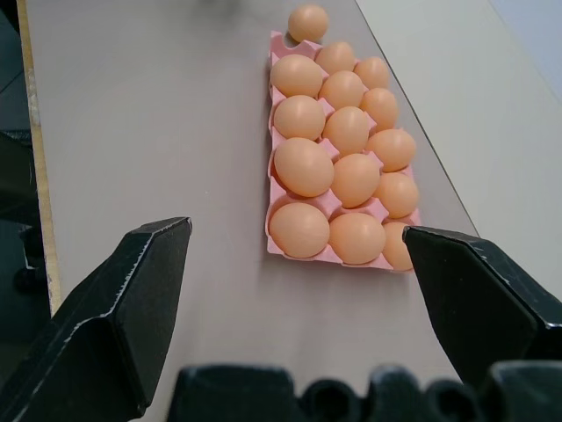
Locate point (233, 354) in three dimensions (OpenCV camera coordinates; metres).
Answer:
(-0.027, 0.090, 0.214)

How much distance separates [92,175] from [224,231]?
0.323ft

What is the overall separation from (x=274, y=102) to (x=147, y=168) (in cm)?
11.7

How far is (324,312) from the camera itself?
0.826 ft

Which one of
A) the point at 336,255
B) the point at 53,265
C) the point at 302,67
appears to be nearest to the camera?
the point at 53,265

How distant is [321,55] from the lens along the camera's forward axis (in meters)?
0.34

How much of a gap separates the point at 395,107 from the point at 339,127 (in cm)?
8.0

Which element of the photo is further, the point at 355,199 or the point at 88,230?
the point at 355,199

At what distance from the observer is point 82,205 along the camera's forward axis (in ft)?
0.74

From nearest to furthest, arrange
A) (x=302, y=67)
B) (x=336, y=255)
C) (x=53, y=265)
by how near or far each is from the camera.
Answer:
(x=53, y=265) < (x=336, y=255) < (x=302, y=67)

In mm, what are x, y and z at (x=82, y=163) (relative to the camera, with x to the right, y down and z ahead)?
(-135, -33, 238)

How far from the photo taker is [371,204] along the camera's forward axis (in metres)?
0.28

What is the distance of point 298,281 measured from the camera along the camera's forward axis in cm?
25.8

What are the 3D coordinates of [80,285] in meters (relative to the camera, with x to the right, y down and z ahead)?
(-0.036, 0.014, 0.064)

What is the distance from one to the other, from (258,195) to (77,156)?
134mm

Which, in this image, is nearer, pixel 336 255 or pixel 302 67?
pixel 336 255

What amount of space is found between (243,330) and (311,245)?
0.07 m

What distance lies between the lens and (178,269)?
0.09 metres

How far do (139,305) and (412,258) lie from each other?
74 mm

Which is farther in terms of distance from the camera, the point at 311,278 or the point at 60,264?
the point at 311,278

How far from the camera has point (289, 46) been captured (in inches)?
14.80

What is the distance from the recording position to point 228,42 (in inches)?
13.89

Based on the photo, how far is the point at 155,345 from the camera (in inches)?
2.86
